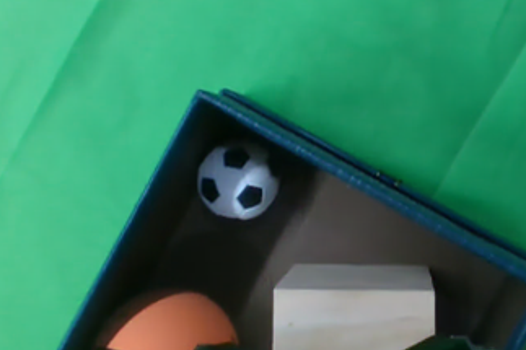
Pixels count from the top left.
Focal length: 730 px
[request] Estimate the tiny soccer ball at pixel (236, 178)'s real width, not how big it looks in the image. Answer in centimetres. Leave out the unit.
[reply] 3.2
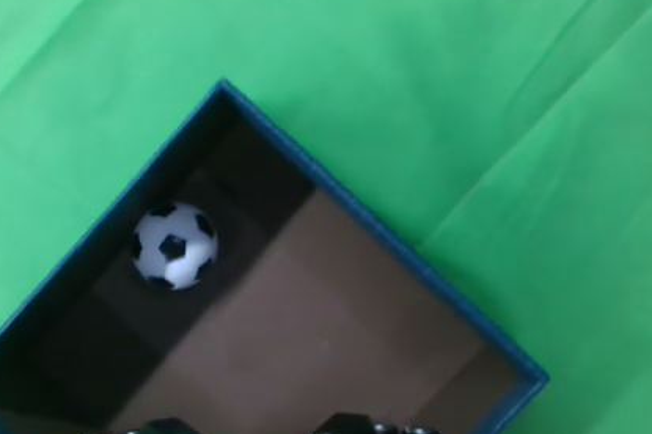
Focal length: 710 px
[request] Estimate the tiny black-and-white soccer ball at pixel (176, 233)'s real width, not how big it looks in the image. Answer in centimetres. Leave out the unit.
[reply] 3.3
